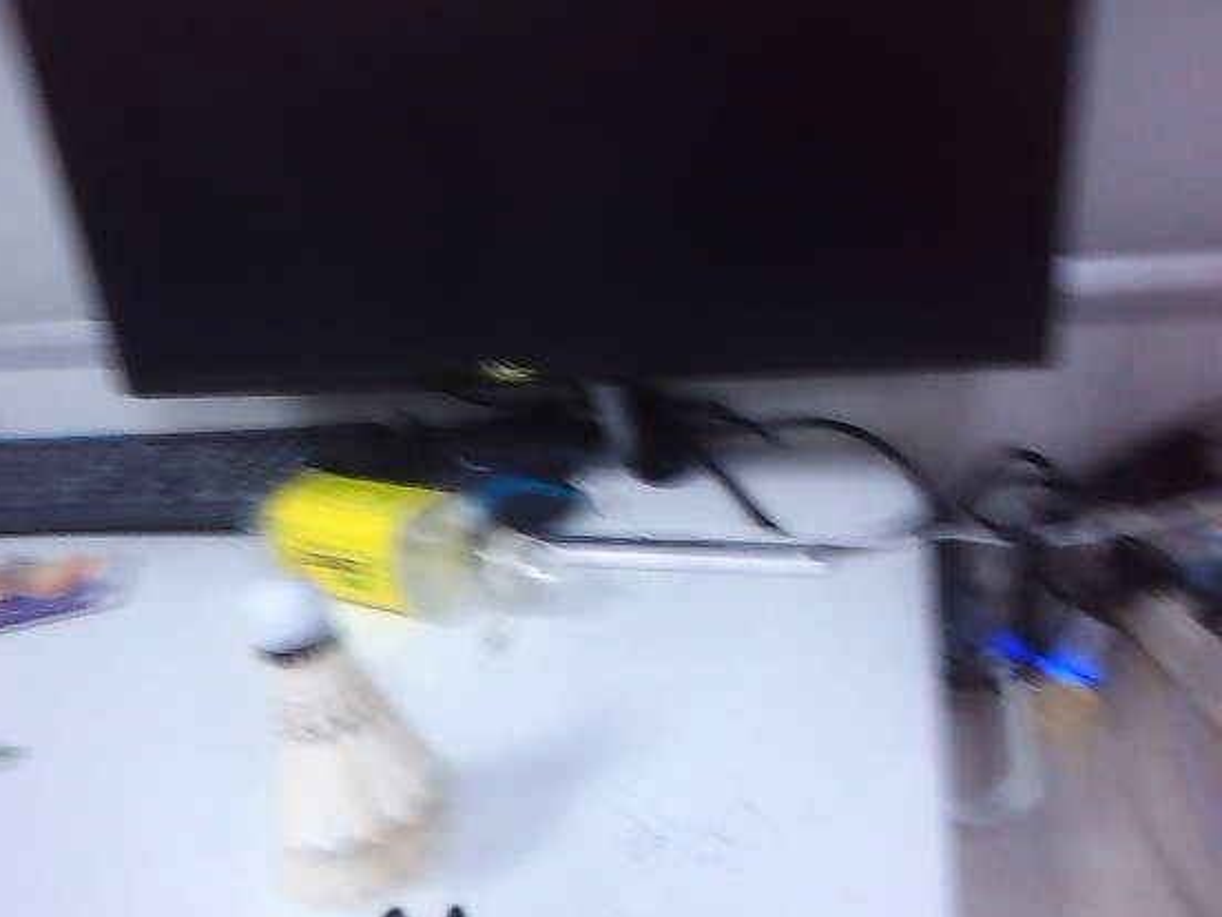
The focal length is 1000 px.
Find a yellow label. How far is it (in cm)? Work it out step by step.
Location: (333, 526)
Endpoints: (335, 593), (358, 478)
Size in pixels = √((358 − 335)² + (593 − 478)²) = 117 px
Real size ≈ 6.1 cm
Depth = focal length × real size ÷ size in pixels = 1000 × 6.1 ÷ 117 = 52.1 cm
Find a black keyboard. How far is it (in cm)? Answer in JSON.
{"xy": [187, 481], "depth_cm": 65.0}
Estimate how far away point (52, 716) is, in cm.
47.6
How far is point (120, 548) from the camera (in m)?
0.634
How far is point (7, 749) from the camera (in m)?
0.458
